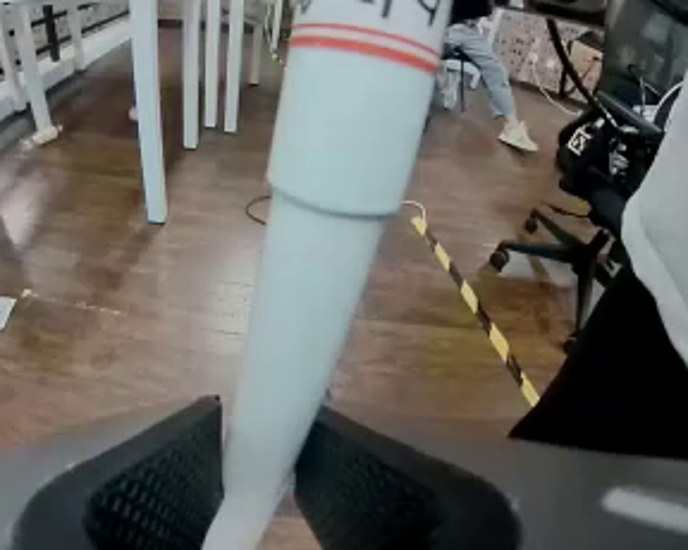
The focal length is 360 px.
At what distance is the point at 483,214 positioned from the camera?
5.086 ft

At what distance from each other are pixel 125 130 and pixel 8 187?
61.3cm

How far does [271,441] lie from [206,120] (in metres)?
1.715

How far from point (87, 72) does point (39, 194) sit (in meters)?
1.447

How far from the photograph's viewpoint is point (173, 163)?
128.1cm

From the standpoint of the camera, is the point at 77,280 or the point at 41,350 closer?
the point at 41,350

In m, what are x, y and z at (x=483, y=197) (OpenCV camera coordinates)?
(0.650, -0.340, 1.649)

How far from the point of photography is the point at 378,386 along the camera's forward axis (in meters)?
0.899

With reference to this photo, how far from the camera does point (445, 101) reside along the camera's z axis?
234.7 cm

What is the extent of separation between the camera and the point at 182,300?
0.896m

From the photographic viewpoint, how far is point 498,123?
8.065 feet

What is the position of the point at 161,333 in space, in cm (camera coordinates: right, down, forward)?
(-44.1, 15.7, 81.5)

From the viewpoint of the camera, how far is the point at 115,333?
774 mm

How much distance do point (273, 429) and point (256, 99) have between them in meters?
2.109

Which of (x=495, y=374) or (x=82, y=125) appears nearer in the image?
(x=495, y=374)

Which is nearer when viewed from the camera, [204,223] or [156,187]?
[156,187]

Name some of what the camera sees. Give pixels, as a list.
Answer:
- white broom handle [352, 68]

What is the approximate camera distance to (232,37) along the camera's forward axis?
3.922ft
